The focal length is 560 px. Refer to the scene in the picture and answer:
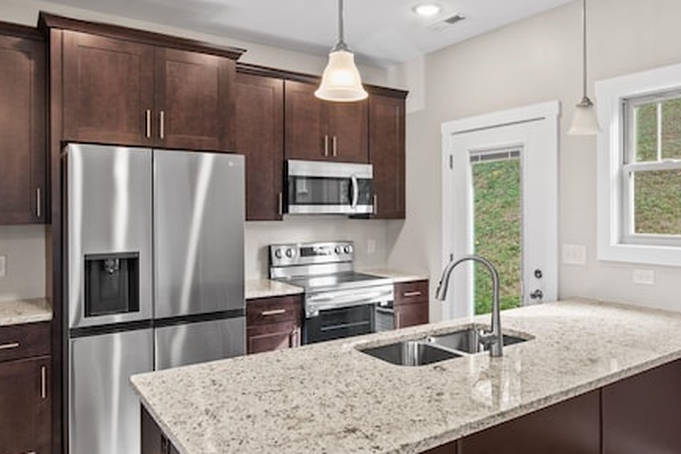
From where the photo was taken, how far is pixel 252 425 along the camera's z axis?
4.92 ft

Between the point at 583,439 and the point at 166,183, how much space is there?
2451 millimetres

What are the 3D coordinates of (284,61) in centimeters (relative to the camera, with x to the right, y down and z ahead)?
(-43, -129, 440)

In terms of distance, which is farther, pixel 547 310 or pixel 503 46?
pixel 503 46

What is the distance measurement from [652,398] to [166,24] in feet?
12.0

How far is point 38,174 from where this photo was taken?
331 cm

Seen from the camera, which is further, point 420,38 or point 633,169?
point 420,38

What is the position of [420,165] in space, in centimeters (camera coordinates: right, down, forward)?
(65, -50, 447)

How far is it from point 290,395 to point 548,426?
95 centimetres

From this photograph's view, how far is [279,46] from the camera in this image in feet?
14.2

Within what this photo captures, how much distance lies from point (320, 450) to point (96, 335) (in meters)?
2.14

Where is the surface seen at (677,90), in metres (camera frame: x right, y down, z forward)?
(1.76, -0.72, 2.72)

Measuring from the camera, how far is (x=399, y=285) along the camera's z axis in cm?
424

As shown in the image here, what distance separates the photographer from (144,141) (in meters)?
3.31

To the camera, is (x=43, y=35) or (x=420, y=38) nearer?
(x=43, y=35)

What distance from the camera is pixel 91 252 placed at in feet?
10.0

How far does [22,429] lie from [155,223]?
4.00 feet

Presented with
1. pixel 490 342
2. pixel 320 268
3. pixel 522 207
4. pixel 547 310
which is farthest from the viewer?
pixel 320 268

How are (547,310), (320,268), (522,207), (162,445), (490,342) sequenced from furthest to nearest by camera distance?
1. (320,268)
2. (522,207)
3. (547,310)
4. (490,342)
5. (162,445)

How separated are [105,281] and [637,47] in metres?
3.13

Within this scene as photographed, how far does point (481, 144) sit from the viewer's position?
3.82 metres

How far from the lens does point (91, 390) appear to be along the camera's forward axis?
310 centimetres

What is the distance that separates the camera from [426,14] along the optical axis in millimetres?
3508
